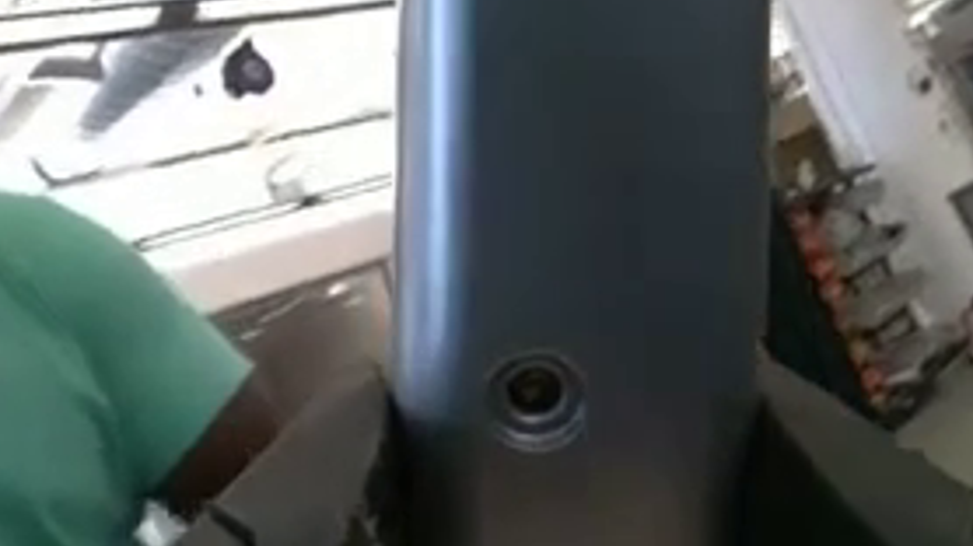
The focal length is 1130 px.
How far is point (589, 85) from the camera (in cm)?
8.9
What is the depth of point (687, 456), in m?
0.094
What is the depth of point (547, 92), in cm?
8.9
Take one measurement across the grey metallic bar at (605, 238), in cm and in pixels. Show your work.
Real size: about 3.0 cm
Edges: (400, 238), (764, 238)
Size in the image = 764 - 400 = 364 px
